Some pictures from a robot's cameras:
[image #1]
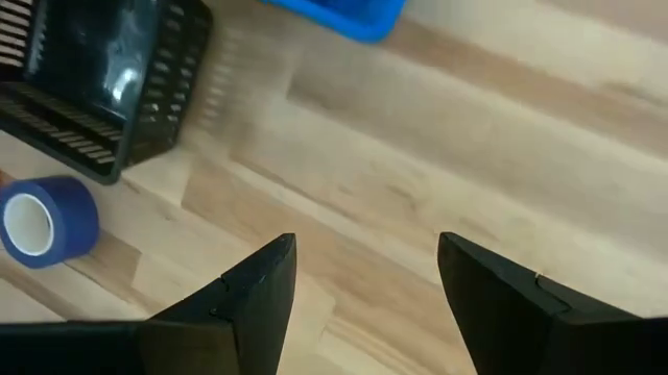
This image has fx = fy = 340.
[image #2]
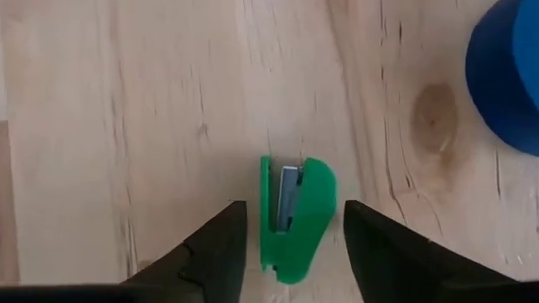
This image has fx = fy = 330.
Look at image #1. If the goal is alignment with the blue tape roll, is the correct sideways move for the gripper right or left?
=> left
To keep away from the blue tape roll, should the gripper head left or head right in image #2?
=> left
